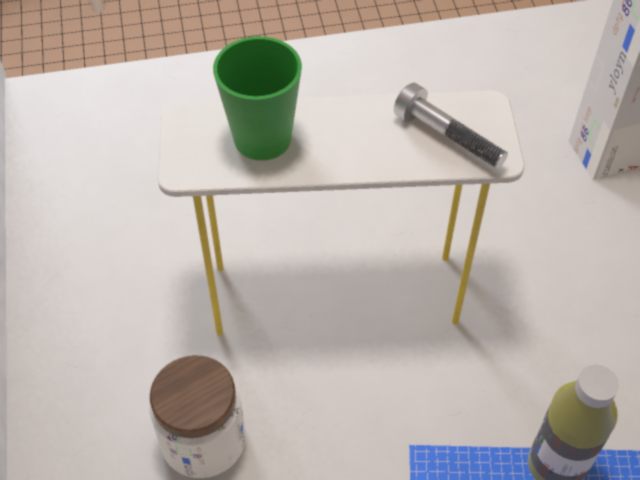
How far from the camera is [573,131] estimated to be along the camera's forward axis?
1058 mm

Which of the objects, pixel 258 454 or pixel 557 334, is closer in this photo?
pixel 258 454

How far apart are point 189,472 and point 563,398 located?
0.324 meters

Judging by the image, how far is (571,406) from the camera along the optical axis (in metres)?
0.743

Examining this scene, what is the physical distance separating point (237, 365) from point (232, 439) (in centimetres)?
11.2

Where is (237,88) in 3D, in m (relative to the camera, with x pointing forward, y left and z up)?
(0.746, 0.064, 0.118)

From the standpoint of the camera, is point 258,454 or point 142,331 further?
point 142,331

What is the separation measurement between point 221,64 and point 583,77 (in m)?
0.573

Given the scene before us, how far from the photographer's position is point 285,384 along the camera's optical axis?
35.45 inches

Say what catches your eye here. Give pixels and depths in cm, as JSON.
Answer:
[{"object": "jar", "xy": [197, 416], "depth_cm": 77.7}, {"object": "bottle", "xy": [575, 426], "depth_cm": 74.6}]

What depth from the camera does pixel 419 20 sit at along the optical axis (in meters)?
2.216

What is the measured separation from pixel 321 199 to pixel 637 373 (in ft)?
1.196

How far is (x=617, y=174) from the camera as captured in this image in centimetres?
104.9

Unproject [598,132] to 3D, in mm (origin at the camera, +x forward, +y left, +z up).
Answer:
(1004, -292, 113)

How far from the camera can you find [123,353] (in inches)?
36.21

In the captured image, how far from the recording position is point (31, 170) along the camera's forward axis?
1.052m

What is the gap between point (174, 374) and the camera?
0.799m
